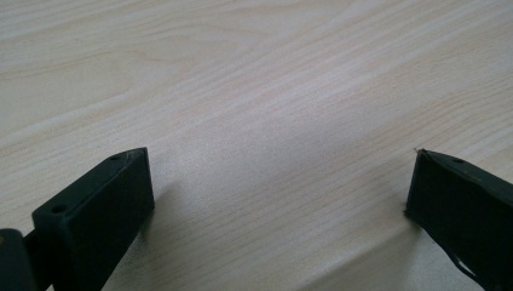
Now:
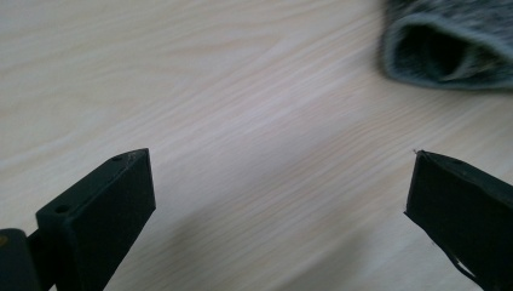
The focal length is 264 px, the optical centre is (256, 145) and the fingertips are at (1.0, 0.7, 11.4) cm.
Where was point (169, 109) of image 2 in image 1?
[234, 70]
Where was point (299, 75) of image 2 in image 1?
[380, 39]
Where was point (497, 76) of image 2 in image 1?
out of view
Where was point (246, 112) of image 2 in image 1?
[319, 76]
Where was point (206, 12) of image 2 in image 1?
out of view
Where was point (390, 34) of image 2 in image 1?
out of view
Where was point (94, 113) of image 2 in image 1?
[155, 71]
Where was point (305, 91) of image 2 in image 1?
[388, 56]
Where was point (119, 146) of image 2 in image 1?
[180, 106]
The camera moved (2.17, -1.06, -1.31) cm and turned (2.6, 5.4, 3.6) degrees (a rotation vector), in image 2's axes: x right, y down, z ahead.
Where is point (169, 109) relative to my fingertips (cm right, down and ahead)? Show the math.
Match in image 1: (234, 70)
Lens distortion: small
Corrected for the turn = (234, 70) rotated by (-2.6, -5.4, -3.6) degrees = (205, 84)
Parallax in x = 205 - 169 = 36 px
Pixels from centre = 205 - 256 = -51 px
Depth = (focal length * move right - pixels from centre * move ahead) / parallax = (264 * 2.17 - (-51) * (-1.31)) / 36 = (572.88 - 66.81) / 36 = 506.07 / 36 = 14.1 cm
Right of the camera = (x - centre x) * depth / focal length = (169 - 256) * 14.1 / 264 = -4.6 cm
Down from the camera = (y - centre y) * depth / focal length = (109 - 145) * 14.1 / 264 = -1.9 cm
From the fingertips = (right, down, depth) - fingertips = (-4.6, -1.9, 14.1) - (1.0, 0.7, 11.4) = (-5.6, -2.6, 2.7) cm
Would the fingertips close on that exact spot? no
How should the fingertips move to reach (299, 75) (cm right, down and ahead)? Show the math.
Match in image 1: (380, 39)
Lens distortion: small
Corrected for the turn = (380, 39) rotated by (-2.6, -5.4, -3.6) degrees = (343, 50)
Parallax in x = 343 - 299 = 44 px
Pixels from centre = 343 - 256 = 87 px
Depth = (focal length * move right - pixels from centre * move ahead) / parallax = (264 * 2.17 - 87 * (-1.31)) / 44 = (572.88 - (-113.97)) / 44 = 686.85 / 44 = 15.6 cm
Right of the camera = (x - centre x) * depth / focal length = (299 - 256) * 15.6 / 264 = 2.5 cm
Down from the camera = (y - centre y) * depth / focal length = (75 - 145) * 15.6 / 264 = -4.1 cm
From the fingertips = (right, down, depth) - fingertips = (2.5, -4.1, 15.6) - (1.0, 0.7, 11.4) = (1.5, -4.8, 4.2) cm
Would the fingertips close on that exact spot? no
